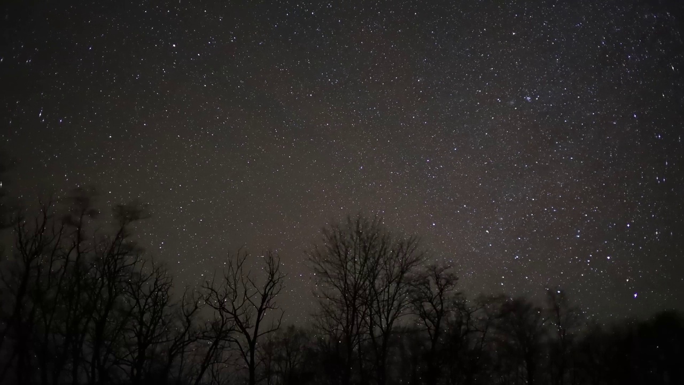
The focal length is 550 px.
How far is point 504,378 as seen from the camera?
47.9m

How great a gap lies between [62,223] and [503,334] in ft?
112

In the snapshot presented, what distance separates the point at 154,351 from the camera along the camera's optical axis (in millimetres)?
17984

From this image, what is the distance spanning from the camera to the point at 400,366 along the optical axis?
150 ft

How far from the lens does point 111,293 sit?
16766 mm

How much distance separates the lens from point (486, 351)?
39812 millimetres

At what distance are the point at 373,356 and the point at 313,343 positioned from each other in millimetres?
7797

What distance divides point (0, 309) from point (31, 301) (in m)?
1.11

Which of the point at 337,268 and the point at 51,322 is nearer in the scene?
the point at 51,322

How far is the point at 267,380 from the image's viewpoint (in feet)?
134

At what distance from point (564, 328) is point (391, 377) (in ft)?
48.9

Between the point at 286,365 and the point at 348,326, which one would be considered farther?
the point at 286,365

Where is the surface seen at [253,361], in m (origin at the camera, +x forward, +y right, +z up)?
(10.52, -1.70, -3.25)

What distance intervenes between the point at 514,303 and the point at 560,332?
6.26 meters

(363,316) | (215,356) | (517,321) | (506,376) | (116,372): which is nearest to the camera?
(215,356)

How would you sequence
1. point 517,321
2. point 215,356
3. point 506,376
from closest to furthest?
point 215,356 < point 517,321 < point 506,376

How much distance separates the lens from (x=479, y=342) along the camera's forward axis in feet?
108

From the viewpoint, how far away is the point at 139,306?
604 inches

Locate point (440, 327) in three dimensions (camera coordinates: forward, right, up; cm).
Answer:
(2658, 479, -655)

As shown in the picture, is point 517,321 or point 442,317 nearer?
point 442,317

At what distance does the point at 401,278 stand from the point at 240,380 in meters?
17.7

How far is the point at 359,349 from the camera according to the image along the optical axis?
21.5 m

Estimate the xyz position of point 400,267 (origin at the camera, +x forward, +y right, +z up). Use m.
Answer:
(24.59, 2.63, -3.35)
